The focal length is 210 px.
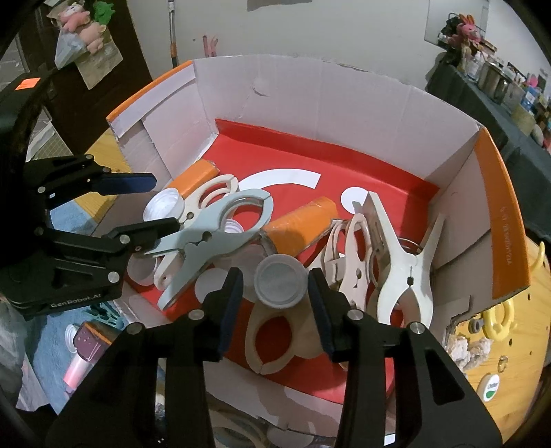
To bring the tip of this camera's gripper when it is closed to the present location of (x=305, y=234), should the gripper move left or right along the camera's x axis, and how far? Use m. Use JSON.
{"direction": "right", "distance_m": 0.021}

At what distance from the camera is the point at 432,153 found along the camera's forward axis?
0.138m

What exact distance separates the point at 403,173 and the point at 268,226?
0.138 meters

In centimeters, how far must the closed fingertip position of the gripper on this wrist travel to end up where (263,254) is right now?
2.4

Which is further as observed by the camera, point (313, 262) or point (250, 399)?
point (313, 262)

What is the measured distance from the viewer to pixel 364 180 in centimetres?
19.6

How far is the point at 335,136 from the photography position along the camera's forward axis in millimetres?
182

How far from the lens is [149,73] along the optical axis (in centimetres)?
114.0

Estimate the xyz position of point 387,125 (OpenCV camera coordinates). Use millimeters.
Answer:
(94, -78, 145)

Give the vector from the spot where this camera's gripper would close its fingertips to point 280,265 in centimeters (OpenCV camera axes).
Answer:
(0.3, -1.1, -1.0)

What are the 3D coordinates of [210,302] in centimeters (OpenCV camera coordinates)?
(-2.8, 3.6, 8.6)

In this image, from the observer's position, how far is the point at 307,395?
103 millimetres

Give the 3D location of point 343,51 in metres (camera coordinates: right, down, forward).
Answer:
(0.325, -0.781, 0.718)

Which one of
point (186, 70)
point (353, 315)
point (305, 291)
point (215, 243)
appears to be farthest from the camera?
point (186, 70)

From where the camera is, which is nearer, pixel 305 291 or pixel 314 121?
pixel 305 291

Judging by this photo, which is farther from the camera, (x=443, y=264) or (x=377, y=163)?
(x=377, y=163)

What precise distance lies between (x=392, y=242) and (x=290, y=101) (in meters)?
0.145

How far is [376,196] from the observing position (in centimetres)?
15.5

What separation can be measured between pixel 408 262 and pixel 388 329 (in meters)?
0.068

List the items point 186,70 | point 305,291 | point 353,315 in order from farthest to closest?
point 186,70, point 305,291, point 353,315

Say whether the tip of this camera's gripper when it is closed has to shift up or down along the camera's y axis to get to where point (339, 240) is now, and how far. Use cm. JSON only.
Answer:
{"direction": "up", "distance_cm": 2.1}

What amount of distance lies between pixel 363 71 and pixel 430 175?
111 mm

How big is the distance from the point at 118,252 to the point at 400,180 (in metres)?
0.235

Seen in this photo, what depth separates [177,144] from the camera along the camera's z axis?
20.1 centimetres

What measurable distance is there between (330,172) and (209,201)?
120 millimetres

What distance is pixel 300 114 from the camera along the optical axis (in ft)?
0.590

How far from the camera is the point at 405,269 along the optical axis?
0.383 feet
